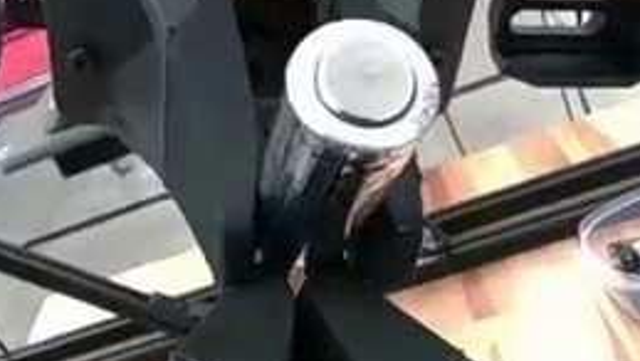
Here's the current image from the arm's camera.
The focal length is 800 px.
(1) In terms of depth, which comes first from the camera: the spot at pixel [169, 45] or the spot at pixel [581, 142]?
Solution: In this photo, of the spot at pixel [169, 45] and the spot at pixel [581, 142], the one closer to the camera is the spot at pixel [169, 45].
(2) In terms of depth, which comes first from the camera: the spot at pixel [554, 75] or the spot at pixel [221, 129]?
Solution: In this photo, of the spot at pixel [554, 75] and the spot at pixel [221, 129], the one closer to the camera is the spot at pixel [221, 129].
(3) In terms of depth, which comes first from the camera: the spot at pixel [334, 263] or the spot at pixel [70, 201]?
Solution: In this photo, of the spot at pixel [334, 263] and the spot at pixel [70, 201], the one closer to the camera is the spot at pixel [334, 263].
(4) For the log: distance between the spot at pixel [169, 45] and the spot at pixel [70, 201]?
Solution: A straight line from the spot at pixel [169, 45] to the spot at pixel [70, 201] would be 316.7 cm long.
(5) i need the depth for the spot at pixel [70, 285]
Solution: From the viewpoint of this photo, the spot at pixel [70, 285] is 71.0 cm away.
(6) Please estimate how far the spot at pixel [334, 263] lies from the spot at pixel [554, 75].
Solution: In the real scene, the spot at pixel [334, 263] and the spot at pixel [554, 75] are separated by 12.1 cm, point to point.
